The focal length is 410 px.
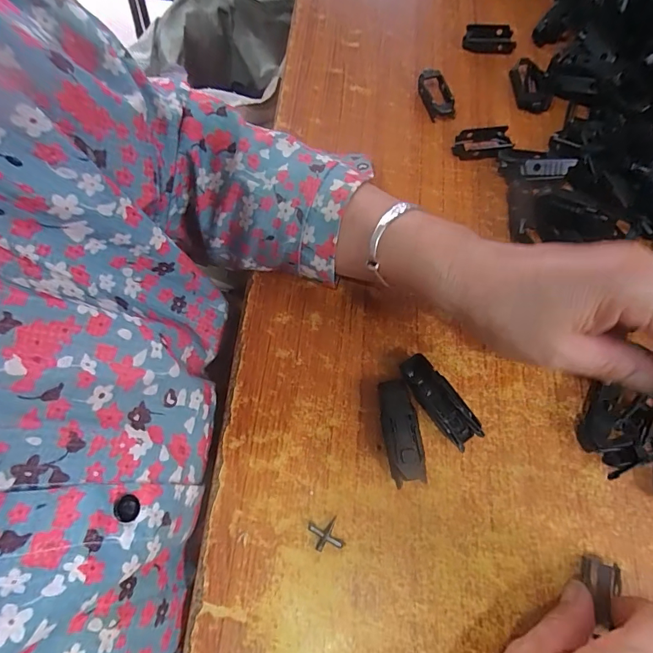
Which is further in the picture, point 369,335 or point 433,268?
point 369,335

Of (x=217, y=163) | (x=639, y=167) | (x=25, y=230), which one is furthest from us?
(x=639, y=167)

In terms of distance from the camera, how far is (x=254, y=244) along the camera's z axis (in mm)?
279

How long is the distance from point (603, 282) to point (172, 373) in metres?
0.223

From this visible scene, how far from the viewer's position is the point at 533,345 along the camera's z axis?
20.0 cm

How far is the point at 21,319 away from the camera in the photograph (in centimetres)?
17.7

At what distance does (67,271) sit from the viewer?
21.2cm

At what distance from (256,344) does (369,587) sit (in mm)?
170

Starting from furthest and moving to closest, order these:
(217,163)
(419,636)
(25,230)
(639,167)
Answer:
1. (639,167)
2. (217,163)
3. (419,636)
4. (25,230)

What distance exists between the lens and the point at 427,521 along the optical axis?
0.807ft

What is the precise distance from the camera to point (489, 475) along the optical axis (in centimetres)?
25.3

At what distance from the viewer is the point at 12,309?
173mm

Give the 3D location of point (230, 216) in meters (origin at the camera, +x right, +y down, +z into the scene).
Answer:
(-0.060, -0.070, 0.276)

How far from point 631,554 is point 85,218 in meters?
0.351

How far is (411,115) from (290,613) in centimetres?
39.1

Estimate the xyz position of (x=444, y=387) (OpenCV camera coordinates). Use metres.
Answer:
(0.078, 0.041, 0.263)

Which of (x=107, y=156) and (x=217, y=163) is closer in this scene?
(x=107, y=156)

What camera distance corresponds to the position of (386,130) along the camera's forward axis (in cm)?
37.0

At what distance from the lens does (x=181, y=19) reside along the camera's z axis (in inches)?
23.15

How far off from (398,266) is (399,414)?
3.69 inches

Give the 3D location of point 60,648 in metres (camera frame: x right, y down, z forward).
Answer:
(-0.104, 0.128, 0.168)

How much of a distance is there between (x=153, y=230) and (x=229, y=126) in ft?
0.296

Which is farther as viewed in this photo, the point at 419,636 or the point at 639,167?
the point at 639,167
